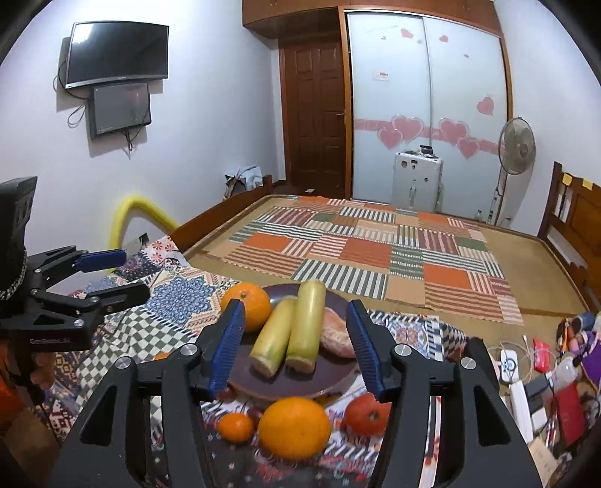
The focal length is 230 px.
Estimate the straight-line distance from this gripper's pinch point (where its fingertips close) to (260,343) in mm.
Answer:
133

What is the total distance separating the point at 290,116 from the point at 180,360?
116.02 inches

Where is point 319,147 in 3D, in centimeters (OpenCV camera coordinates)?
(30.1, -120.5, 256.7)

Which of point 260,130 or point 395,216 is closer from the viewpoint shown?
point 395,216

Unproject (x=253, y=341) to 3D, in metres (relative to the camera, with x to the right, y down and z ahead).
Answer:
(-0.051, 0.119, 0.279)

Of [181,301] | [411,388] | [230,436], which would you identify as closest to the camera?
[411,388]

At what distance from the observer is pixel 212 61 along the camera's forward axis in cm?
139.1

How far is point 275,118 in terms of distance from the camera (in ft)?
8.418

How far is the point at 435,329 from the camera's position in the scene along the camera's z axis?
0.276 m

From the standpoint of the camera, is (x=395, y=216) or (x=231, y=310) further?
(x=395, y=216)

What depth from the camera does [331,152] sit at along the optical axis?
2532 millimetres

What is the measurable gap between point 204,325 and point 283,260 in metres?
0.502

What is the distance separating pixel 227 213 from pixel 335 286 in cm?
69.2

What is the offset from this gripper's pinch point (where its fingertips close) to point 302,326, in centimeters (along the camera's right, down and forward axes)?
(0.8, 4.8, 11.7)

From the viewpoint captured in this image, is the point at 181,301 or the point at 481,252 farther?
the point at 481,252

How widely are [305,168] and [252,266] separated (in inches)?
89.53

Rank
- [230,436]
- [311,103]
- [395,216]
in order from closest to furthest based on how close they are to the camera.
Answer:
[230,436], [395,216], [311,103]

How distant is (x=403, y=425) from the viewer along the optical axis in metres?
0.044

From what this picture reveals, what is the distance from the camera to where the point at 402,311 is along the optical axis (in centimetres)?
55.9

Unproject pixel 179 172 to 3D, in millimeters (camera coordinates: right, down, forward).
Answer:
(-816, -546, 1456)

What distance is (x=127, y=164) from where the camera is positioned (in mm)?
1045

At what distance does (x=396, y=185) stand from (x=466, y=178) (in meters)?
0.746

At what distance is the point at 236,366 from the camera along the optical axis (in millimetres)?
240

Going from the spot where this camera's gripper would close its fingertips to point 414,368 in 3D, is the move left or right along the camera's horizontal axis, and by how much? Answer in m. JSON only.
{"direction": "right", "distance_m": 0.041}

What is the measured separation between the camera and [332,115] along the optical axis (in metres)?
2.307

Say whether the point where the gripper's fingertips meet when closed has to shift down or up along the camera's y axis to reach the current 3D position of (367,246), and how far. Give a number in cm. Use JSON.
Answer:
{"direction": "up", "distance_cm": 4.9}

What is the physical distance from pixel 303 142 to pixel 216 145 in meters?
1.217
